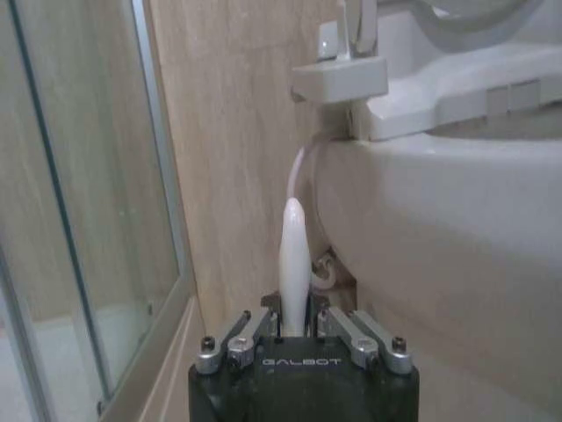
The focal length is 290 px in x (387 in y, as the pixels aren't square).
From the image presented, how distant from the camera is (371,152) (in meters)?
0.331

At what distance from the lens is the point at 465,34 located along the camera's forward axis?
0.427 metres

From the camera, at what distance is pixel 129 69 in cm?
58.0

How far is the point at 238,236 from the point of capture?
0.662m

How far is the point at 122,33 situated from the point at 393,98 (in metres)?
0.525

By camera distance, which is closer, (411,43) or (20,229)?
(20,229)

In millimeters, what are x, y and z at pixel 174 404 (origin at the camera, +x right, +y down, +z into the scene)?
(-192, 246, 502)

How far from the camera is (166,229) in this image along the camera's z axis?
0.648m

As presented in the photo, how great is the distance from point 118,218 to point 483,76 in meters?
0.635

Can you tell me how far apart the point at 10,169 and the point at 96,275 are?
0.617 feet

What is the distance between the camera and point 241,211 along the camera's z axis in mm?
658

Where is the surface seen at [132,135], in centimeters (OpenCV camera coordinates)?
(-31.1, -12.8, 58.3)

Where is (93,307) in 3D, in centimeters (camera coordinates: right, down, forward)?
(-28.5, 9.9, 42.6)

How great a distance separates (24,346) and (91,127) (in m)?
0.273

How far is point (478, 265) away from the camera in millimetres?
228

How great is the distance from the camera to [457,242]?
0.780 feet

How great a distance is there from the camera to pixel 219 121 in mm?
637

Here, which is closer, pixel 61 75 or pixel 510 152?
pixel 510 152

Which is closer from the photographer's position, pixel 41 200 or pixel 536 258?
pixel 536 258

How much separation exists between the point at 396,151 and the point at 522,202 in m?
0.119

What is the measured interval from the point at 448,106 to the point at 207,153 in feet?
1.546

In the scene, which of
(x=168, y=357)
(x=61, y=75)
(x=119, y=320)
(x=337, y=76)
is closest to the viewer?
(x=337, y=76)

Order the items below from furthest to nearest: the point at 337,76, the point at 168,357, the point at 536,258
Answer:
1. the point at 168,357
2. the point at 337,76
3. the point at 536,258
